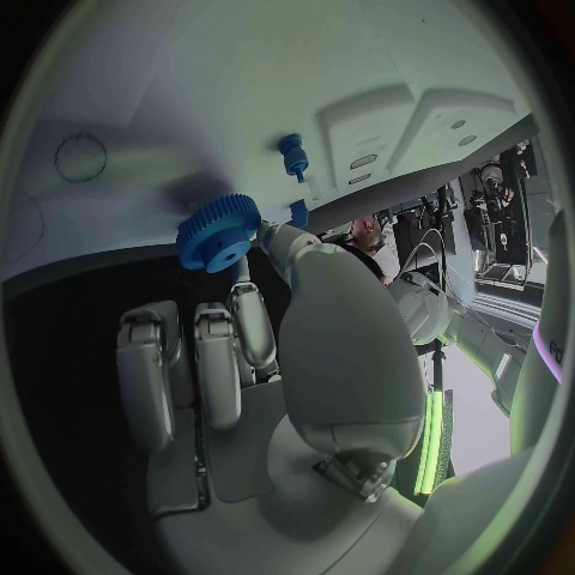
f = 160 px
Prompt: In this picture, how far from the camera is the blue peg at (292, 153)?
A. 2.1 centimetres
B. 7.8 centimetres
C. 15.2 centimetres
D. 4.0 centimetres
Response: B

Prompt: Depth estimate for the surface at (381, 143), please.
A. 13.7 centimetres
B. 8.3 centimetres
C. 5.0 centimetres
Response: B

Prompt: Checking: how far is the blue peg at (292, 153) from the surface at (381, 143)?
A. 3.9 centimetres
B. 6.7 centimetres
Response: B

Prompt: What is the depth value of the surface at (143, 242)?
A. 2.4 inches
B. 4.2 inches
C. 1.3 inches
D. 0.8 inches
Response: B

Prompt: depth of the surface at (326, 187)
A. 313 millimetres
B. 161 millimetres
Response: B

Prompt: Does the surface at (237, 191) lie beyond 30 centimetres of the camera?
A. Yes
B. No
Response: B

